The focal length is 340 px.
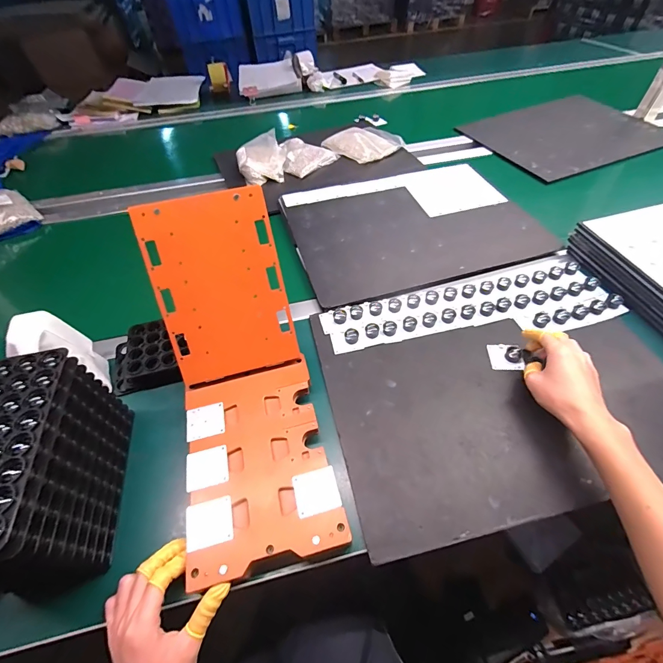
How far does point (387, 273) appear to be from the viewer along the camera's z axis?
2.065 feet

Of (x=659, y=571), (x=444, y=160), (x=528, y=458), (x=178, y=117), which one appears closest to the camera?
(x=659, y=571)

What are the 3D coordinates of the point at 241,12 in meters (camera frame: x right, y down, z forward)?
(-0.509, -1.803, 1.942)

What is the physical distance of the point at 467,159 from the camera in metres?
0.880

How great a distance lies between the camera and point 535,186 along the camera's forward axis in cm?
81.0

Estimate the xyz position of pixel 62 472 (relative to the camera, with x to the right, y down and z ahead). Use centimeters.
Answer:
(-26.5, 13.9, 33.8)

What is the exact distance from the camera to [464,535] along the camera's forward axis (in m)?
0.379

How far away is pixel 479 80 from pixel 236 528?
157.1 cm

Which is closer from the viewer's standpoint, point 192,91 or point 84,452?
point 84,452

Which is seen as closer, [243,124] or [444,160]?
[444,160]

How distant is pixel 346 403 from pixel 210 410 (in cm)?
18.3

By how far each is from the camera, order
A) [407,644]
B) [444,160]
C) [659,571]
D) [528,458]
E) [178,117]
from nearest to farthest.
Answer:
[659,571]
[528,458]
[407,644]
[444,160]
[178,117]

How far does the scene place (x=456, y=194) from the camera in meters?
0.777

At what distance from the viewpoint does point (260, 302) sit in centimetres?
45.8

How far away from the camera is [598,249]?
60.5cm

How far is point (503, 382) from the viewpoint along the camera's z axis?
49.1 centimetres

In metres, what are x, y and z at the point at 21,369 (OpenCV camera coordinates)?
(-0.324, 0.040, 0.359)

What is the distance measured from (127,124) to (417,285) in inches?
46.42

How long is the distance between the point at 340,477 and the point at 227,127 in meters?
1.297

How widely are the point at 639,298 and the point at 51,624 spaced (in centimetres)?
90.7

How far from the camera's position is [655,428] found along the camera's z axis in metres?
0.440

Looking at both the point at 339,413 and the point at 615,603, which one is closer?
the point at 339,413

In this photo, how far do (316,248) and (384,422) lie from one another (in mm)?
374
